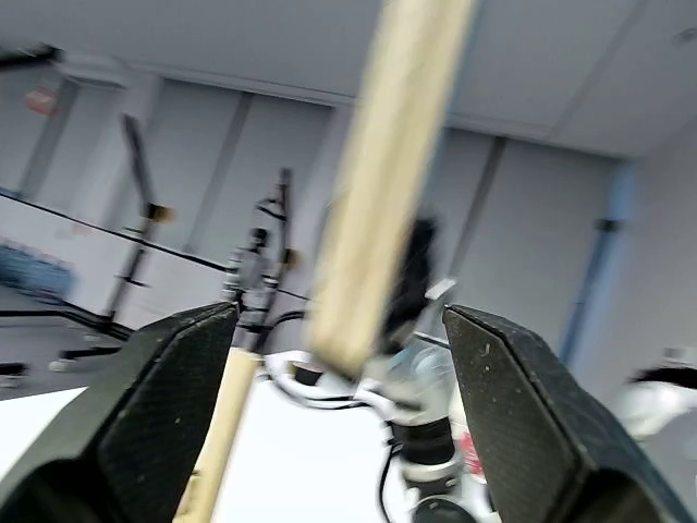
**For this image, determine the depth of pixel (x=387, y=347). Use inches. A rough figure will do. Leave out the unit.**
11

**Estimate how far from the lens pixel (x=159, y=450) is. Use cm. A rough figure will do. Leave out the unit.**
6

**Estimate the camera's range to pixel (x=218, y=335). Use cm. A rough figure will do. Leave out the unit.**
9

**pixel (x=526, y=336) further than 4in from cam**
no

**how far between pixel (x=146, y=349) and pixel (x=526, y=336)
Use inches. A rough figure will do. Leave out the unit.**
3

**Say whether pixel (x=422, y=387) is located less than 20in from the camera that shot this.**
yes

